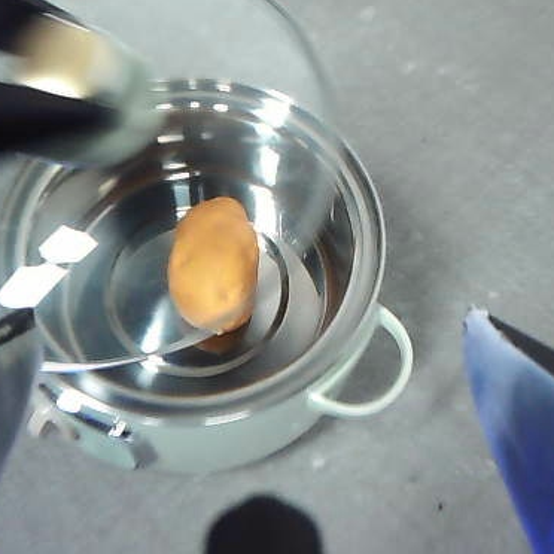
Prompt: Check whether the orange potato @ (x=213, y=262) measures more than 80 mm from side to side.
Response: no

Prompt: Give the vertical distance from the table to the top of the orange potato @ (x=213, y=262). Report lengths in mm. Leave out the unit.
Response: 108

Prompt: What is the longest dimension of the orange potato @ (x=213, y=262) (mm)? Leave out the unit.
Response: 90

